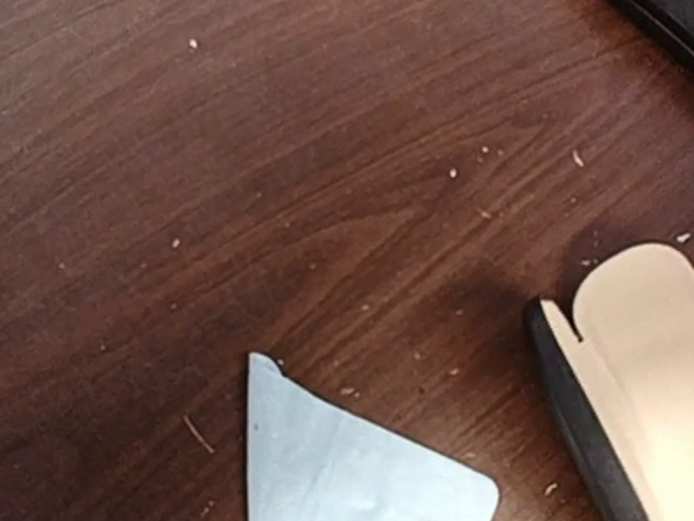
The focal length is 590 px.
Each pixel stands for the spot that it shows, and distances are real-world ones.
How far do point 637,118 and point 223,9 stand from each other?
0.233 m

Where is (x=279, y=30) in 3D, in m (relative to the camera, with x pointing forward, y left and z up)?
(0.297, 0.037, 0.122)

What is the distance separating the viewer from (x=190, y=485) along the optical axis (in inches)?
8.69

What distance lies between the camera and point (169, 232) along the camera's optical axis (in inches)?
10.11

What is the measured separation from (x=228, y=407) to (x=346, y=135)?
13.5 centimetres

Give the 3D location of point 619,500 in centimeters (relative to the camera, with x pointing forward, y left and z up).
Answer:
(18.0, -9.6, -8.4)

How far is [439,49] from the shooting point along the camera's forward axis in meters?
0.298

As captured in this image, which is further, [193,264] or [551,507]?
[193,264]

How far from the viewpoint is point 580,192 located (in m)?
0.273

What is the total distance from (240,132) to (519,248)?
0.462ft

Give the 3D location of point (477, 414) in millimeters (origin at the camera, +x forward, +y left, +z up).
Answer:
(235, -54, -64)

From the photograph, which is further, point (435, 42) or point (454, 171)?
point (435, 42)

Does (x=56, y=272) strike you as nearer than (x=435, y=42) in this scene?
Yes

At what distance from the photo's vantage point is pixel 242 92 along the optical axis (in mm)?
283

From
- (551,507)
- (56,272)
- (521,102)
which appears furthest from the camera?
(521,102)

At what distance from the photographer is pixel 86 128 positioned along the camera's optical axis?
27.4 centimetres

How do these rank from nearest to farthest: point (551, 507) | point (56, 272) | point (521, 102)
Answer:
point (551, 507)
point (56, 272)
point (521, 102)

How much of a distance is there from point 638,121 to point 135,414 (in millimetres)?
290

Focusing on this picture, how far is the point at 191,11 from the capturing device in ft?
0.987

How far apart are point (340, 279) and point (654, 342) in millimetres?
136

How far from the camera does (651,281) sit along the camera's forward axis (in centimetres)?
22.4

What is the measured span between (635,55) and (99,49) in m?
0.303

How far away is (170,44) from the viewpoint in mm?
292
